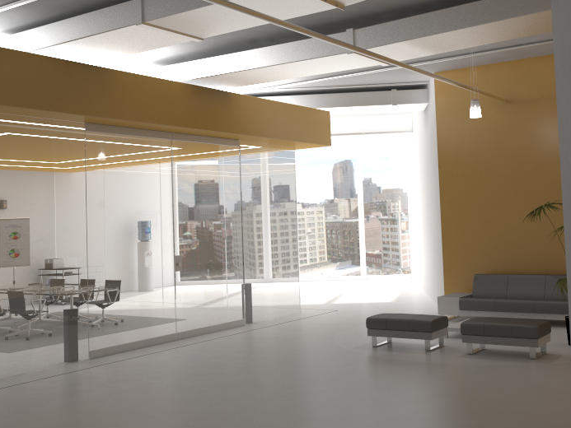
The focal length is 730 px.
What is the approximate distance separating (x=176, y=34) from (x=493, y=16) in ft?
12.4

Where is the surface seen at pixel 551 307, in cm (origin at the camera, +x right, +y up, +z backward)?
(414, -145, -1136)

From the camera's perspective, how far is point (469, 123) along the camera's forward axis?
13214 millimetres

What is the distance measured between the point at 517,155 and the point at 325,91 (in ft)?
14.5

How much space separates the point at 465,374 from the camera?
8.28 m

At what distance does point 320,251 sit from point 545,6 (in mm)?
14293

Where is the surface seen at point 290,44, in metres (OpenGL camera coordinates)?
(0.07, 2.38, -10.17)

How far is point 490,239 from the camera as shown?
13.0 metres

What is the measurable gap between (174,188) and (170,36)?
3.33 metres

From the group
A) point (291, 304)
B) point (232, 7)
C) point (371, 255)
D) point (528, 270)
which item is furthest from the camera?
point (371, 255)

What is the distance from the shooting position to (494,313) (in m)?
11.9

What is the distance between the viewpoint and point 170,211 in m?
11.6

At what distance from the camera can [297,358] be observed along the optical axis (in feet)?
31.8

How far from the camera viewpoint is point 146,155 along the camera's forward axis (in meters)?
11.2

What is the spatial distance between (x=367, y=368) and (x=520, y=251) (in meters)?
5.10

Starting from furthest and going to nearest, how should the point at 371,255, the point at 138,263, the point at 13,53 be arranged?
the point at 371,255
the point at 138,263
the point at 13,53

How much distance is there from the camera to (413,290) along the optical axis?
59.3ft

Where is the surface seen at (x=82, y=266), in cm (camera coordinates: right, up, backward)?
(-279, -72, -1016)

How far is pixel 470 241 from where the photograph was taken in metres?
13.2

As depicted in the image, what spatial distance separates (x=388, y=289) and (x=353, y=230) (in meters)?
3.57

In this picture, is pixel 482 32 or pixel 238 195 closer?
pixel 482 32

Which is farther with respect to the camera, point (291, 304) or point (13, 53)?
point (291, 304)

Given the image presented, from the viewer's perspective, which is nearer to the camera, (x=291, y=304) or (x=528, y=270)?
(x=528, y=270)
